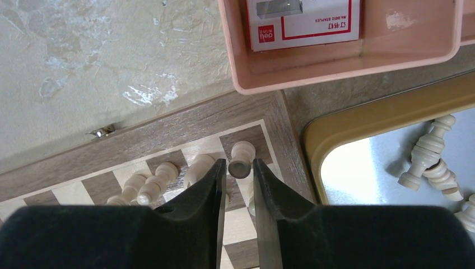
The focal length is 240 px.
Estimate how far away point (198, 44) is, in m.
0.179
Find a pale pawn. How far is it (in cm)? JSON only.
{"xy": [152, 190], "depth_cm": 15.1}
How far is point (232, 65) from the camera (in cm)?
9.6
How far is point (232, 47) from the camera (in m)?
0.094
